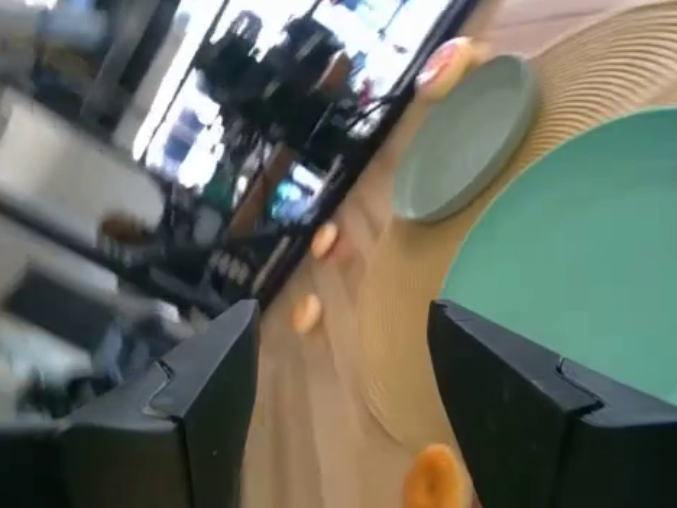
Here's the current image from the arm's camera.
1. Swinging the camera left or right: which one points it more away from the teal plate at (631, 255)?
left
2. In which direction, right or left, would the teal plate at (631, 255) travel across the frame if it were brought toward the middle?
left
